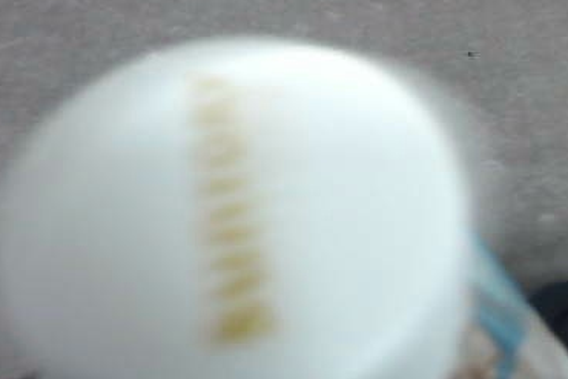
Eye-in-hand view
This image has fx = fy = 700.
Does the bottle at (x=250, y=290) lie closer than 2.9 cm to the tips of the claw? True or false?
false
